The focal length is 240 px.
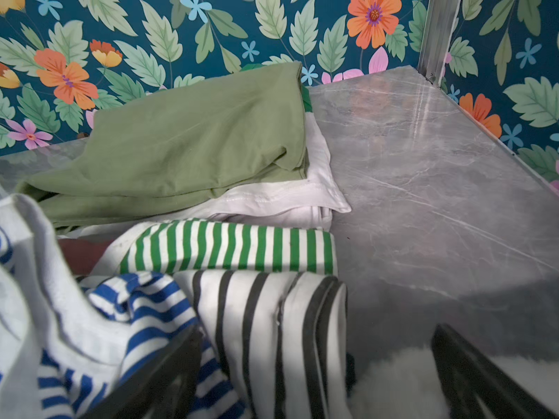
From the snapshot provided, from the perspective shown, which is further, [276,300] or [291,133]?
[291,133]

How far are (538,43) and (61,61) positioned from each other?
2.066ft

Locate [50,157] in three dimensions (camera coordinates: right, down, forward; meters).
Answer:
(-0.364, -0.079, 0.425)

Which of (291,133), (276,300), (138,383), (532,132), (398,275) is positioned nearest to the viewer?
(138,383)

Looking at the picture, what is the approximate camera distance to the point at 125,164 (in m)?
0.227

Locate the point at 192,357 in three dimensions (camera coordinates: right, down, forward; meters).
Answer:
(-0.030, 0.048, 0.088)

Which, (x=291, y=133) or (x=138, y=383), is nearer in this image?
(x=138, y=383)

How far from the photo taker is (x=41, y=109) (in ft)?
1.432

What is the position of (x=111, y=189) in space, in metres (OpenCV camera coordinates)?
(-0.142, -0.017, 0.222)

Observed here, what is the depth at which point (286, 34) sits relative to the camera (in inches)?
14.27

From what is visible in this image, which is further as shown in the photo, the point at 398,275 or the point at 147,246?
the point at 398,275

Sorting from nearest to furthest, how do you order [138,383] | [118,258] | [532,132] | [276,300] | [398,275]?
[138,383] < [276,300] < [118,258] < [398,275] < [532,132]

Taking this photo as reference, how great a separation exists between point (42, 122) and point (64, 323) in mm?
498

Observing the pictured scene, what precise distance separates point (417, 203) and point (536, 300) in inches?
3.99

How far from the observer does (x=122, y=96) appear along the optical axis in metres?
0.423

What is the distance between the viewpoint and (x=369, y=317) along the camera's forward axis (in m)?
0.160

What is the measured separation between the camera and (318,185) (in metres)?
0.212

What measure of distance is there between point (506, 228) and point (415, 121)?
16.4cm

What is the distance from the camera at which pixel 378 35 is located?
0.362m

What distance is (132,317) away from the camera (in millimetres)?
101

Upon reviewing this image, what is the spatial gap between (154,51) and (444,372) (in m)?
0.477

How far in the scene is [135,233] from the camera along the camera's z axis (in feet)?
0.490

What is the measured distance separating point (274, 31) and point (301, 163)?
0.267 metres
